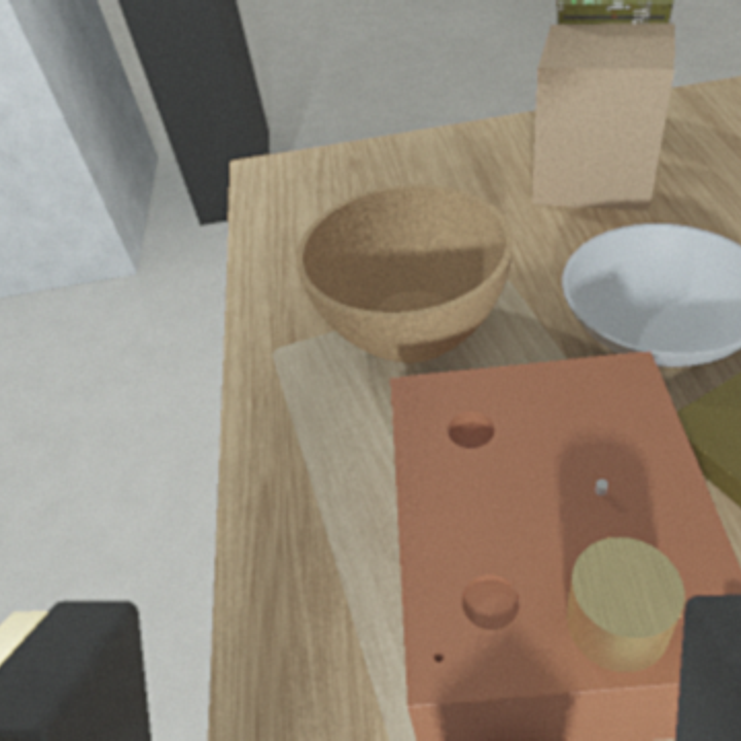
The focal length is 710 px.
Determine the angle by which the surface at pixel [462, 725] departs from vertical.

0°

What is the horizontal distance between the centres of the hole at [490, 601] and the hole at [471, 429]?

101 mm

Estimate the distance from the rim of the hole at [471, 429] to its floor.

9 mm

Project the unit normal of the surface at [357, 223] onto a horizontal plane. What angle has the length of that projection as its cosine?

12°

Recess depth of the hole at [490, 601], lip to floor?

4 mm

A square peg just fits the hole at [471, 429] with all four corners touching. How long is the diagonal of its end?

26 mm

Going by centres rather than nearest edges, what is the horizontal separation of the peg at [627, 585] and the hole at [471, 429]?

126 mm

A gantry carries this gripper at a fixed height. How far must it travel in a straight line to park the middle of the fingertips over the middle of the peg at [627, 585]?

124 mm

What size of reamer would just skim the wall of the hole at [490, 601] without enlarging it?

26 mm

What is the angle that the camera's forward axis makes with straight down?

44°

